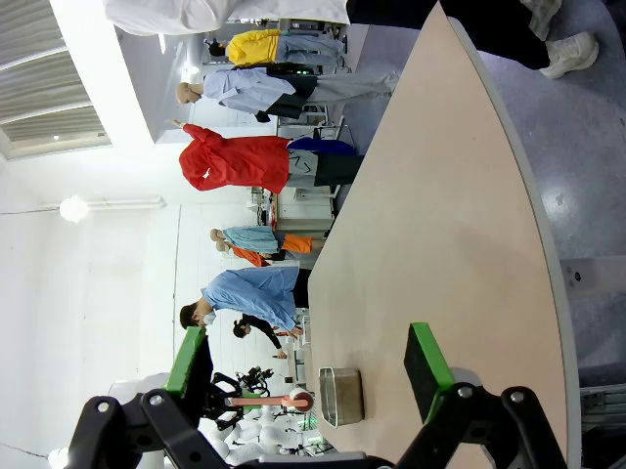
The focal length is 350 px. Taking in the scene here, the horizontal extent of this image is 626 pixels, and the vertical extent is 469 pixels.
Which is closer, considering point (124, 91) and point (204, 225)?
point (124, 91)

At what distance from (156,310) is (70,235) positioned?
1.86m

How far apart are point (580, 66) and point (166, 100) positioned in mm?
4779

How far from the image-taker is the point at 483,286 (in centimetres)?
28.6

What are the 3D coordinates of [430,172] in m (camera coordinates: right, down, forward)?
(0.131, -0.077, 0.382)

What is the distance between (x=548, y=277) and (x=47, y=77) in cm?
519.6

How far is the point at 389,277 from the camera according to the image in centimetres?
51.6

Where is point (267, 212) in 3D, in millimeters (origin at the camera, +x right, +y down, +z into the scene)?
(-640, -372, 4738)

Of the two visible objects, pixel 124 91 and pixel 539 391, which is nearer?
pixel 539 391

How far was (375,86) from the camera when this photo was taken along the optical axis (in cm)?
225.2

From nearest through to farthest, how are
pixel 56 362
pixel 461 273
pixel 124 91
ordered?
pixel 461 273 → pixel 124 91 → pixel 56 362

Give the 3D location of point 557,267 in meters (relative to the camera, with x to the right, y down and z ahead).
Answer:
(0.168, 0.019, 0.206)

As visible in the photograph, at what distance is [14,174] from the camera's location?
12.953ft

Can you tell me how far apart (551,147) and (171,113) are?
469.5 centimetres

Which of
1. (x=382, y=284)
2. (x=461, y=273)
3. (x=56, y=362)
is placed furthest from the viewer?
(x=56, y=362)

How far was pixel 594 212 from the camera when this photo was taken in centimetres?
84.3

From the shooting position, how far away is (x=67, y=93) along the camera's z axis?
3610 millimetres

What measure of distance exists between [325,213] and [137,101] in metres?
2.69

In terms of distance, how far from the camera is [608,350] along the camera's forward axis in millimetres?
747

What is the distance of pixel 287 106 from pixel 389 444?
214.9 centimetres

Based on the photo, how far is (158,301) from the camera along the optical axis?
14.331ft

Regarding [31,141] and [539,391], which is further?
[31,141]

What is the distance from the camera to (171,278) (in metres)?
4.52
